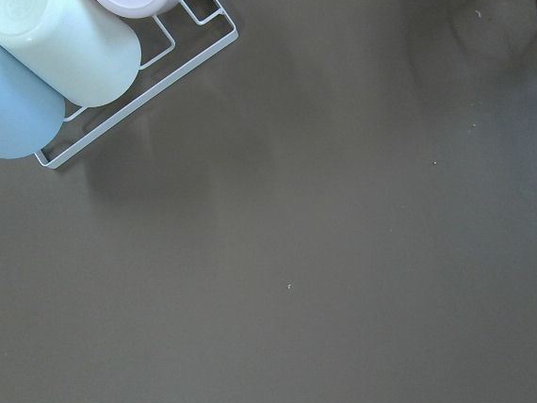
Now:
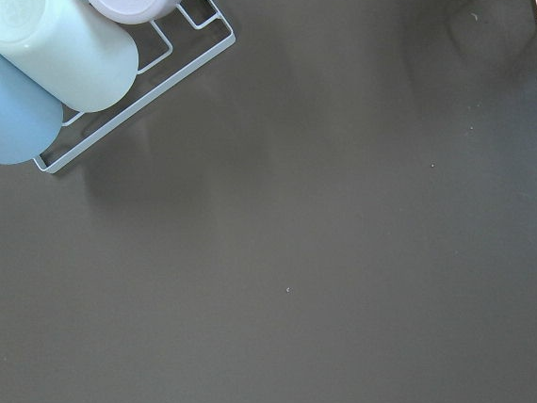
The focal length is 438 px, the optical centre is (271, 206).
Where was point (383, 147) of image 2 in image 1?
[386, 144]
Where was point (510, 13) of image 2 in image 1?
[513, 10]
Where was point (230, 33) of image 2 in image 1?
[232, 29]
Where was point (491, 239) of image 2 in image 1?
[493, 237]
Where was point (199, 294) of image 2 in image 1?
[200, 290]
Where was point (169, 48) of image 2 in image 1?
[171, 43]
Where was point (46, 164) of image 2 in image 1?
[48, 159]
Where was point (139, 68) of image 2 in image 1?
[142, 63]
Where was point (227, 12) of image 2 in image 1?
[229, 8]
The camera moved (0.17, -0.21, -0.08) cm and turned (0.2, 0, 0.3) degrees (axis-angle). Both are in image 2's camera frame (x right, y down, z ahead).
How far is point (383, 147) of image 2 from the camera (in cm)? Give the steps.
Same point in image 1: (386, 144)
Lens distortion: small
Without the rotation = (386, 144) rotated by (-0.2, 0, -0.3) degrees = (386, 145)
Parallax in x = 386 - 383 = 3 px, too small to triangulate
Depth by eye ≈ 40.3 cm
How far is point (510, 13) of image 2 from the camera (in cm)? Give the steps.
Same point in image 1: (513, 10)
Lens distortion: small
Without the rotation = (513, 10) rotated by (-0.2, 0, -0.3) degrees = (512, 11)
Parallax in x = 512 - 510 = 2 px, too small to triangulate
Depth by eye ≈ 40.4 cm
